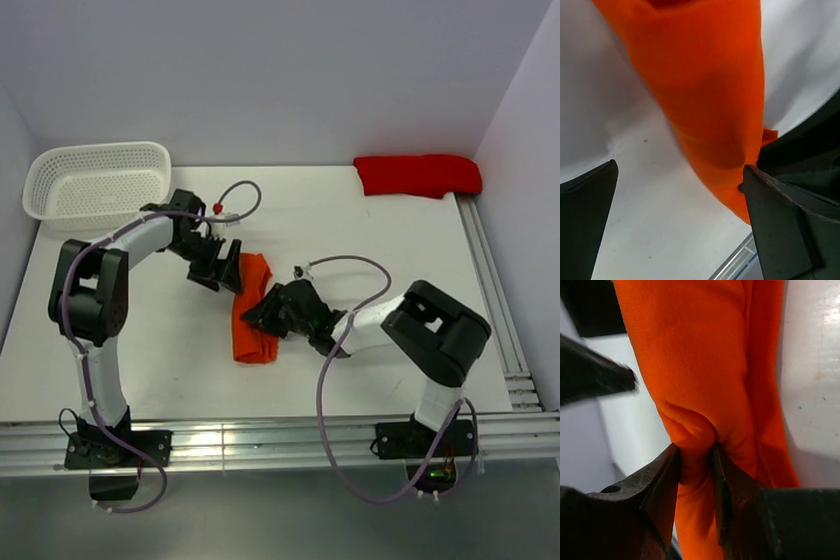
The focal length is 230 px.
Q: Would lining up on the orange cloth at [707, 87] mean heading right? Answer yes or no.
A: Yes.
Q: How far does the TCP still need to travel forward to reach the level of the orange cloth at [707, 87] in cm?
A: 2.4 centimeters.
